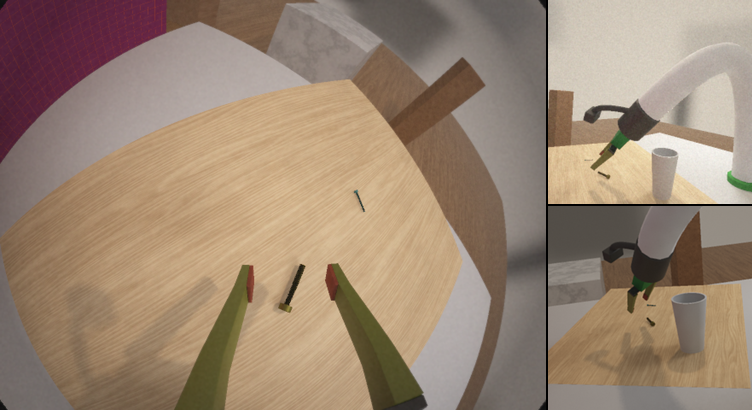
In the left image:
Does the point at (114, 45) lie beyond 100 millimetres of the camera? yes
How much distance separates the camera from the bolt at (293, 290)? Tell me briefly. Roughly 167 millimetres.
Could you estimate how far the point at (427, 343) is from the camera? Tell me briefly. The camera is 201 millimetres from the point at (427, 343).
depth of the point at (292, 241)
Tell me briefly. The camera is 189 millimetres from the point at (292, 241).
Next: depth of the point at (280, 183) minus depth of the point at (127, 306). Tell me briefly. Around 78 millimetres deeper.
